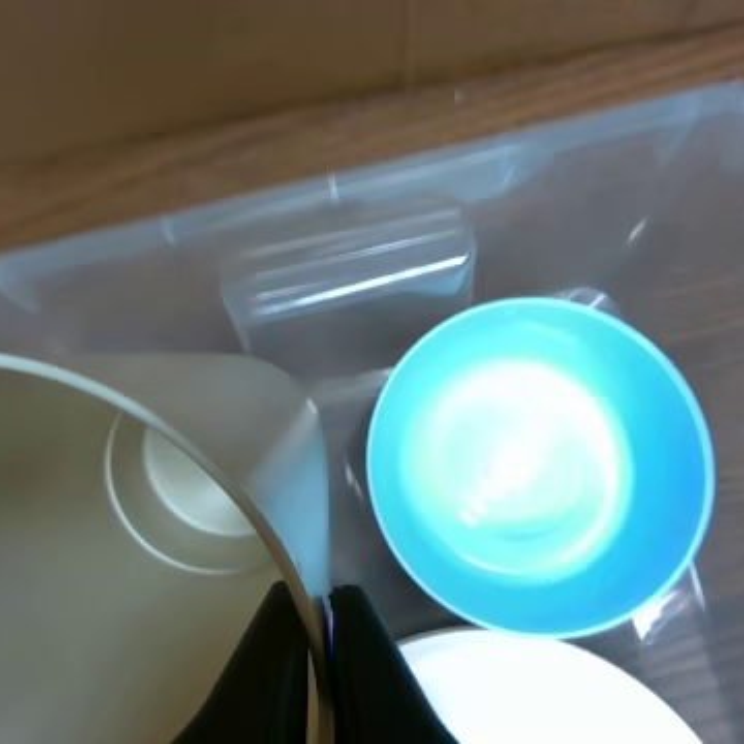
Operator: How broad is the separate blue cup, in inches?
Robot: 4.7
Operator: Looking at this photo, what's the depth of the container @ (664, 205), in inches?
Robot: 8.8
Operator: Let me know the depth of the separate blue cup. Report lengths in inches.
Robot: 10.9
